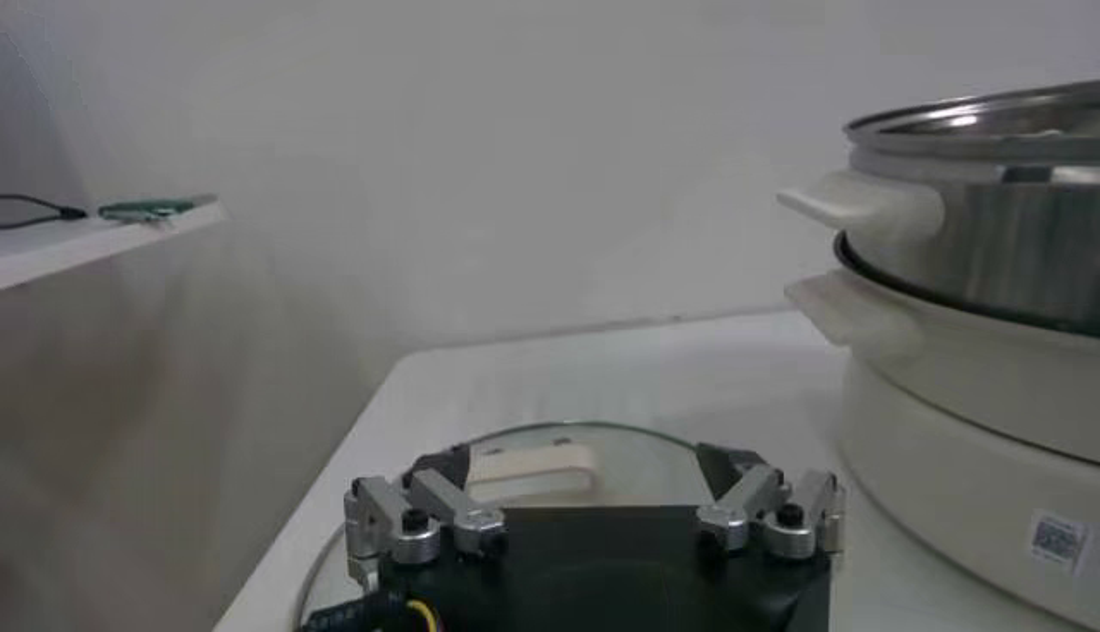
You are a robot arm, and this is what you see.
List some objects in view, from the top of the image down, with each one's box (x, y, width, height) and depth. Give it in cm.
- stainless steel steamer pot: [779, 81, 321, 256], 22.3 cm
- white electric cooker: [779, 82, 321, 547], 24.3 cm

